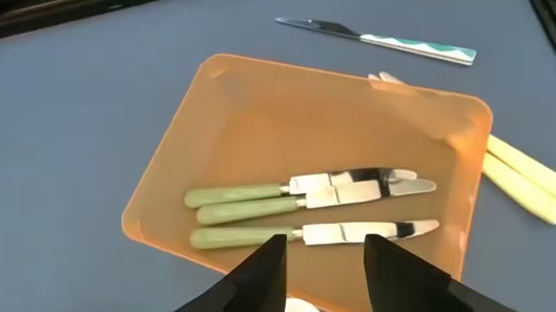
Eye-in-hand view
> Going left to right through the image, is the pale green handle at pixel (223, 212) the first of the blade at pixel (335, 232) and the pale green handle you would count?
yes
> In image coordinates where x increases rightward, what sign, negative or positive, does the horizontal displacement from the blade to the pale green handle have?
negative
